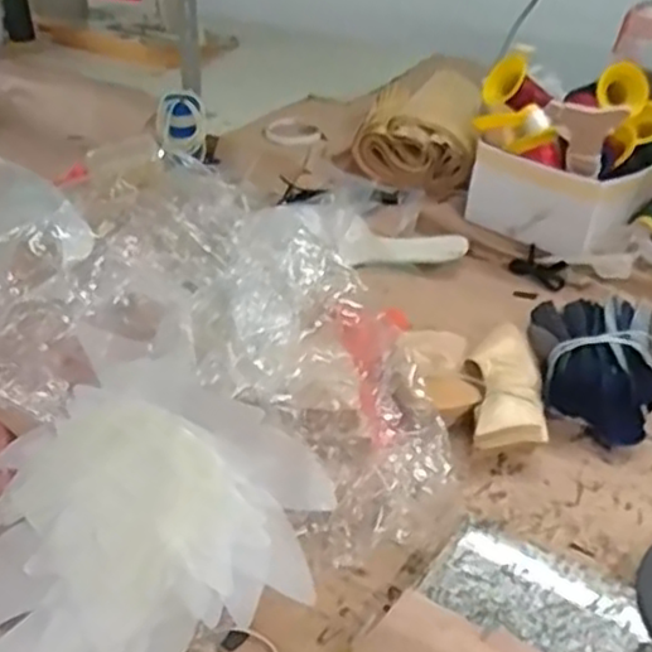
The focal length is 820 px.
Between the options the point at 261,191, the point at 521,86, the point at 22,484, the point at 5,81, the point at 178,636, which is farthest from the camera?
the point at 5,81

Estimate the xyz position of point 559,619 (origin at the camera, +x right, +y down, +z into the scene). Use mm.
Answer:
(146, 184, 511)

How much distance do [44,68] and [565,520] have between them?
3.729 feet

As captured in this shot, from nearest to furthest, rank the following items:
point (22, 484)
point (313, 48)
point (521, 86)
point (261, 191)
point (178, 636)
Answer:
1. point (178, 636)
2. point (22, 484)
3. point (521, 86)
4. point (261, 191)
5. point (313, 48)

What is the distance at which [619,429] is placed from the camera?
0.676m

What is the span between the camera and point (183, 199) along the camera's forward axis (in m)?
0.707

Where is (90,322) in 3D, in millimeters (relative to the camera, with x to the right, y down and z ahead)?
(-187, -3, 647)

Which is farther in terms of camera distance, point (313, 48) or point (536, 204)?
point (313, 48)

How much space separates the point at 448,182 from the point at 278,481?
57.6 centimetres

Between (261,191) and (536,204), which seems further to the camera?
(261,191)

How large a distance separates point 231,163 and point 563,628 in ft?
2.608

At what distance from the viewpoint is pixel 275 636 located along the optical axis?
514 mm

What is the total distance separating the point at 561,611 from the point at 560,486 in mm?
133

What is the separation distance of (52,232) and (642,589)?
0.504 meters

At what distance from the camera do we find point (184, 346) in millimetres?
611

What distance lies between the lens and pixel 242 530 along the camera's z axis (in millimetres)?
528

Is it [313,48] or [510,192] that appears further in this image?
[313,48]

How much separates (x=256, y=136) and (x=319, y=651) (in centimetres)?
79.0

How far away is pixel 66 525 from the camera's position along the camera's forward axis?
1.698ft

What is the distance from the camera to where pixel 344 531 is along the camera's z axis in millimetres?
550

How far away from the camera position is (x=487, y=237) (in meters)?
0.946

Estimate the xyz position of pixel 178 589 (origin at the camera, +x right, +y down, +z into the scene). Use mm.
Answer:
(-91, 163, 502)

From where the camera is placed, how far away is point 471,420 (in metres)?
0.681
